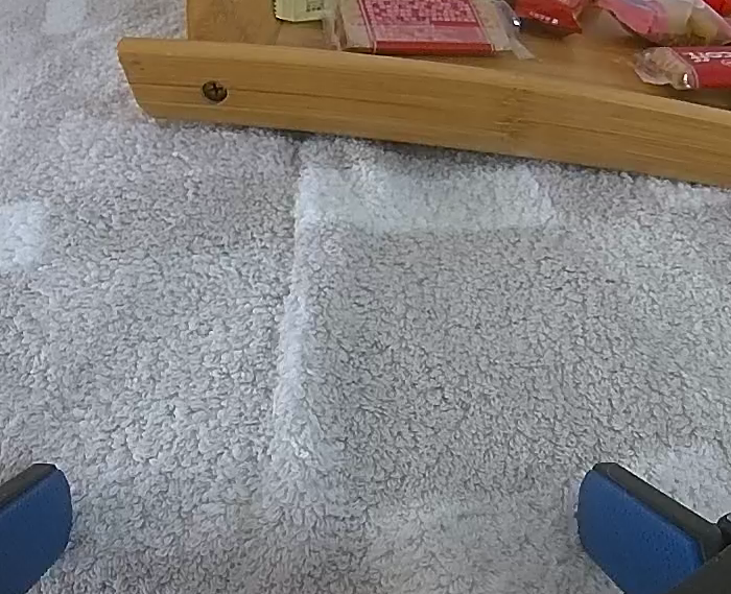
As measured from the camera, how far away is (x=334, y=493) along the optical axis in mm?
152

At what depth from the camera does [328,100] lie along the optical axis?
0.23 m

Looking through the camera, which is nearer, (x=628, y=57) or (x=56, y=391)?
(x=56, y=391)

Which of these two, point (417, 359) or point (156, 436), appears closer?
point (156, 436)

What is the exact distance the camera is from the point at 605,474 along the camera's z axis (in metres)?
0.14

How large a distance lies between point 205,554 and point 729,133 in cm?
20.2

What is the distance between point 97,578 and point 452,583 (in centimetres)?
6.7

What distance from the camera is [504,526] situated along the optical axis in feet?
0.49

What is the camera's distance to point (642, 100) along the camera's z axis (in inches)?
9.06

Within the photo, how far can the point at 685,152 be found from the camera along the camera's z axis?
0.24 meters

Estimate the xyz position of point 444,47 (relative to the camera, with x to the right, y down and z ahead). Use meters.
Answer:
(0.029, -0.092, 0.276)

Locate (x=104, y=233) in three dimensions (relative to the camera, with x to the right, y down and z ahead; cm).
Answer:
(-7.1, -1.7, 20.4)

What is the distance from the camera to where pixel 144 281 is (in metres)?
0.19

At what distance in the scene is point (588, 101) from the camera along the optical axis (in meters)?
0.23

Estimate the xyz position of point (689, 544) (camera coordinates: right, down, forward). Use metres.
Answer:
(0.046, 0.035, 0.101)

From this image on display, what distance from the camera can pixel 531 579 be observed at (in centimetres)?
14.0

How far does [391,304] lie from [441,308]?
0.50 inches

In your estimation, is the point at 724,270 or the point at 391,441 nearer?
the point at 391,441

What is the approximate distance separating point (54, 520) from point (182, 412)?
4.3cm

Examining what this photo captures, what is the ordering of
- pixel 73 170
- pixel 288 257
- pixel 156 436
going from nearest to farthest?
pixel 156 436 < pixel 288 257 < pixel 73 170

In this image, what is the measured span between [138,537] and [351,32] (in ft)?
0.65

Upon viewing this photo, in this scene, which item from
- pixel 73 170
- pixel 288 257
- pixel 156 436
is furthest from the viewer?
pixel 73 170

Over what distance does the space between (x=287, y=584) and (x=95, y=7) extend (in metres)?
0.29
